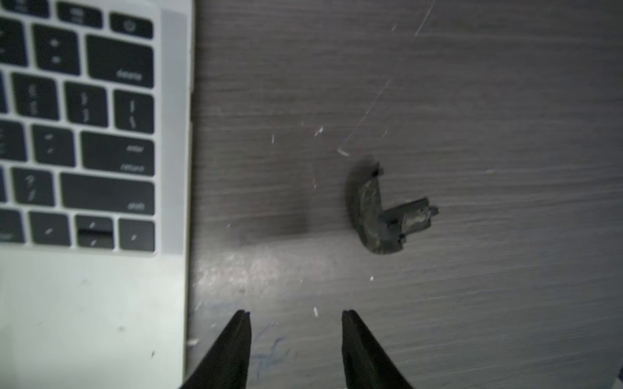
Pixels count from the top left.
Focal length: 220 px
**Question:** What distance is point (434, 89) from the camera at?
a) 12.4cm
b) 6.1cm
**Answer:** a)

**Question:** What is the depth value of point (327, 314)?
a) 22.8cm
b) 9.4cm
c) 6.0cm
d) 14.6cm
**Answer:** d)

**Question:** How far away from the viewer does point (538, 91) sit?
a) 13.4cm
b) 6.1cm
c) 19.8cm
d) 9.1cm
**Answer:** a)

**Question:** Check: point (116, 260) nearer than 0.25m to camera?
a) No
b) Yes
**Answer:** b)

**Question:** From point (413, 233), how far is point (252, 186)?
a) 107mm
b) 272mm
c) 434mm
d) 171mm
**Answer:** a)

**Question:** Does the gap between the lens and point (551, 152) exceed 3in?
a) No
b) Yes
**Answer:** b)

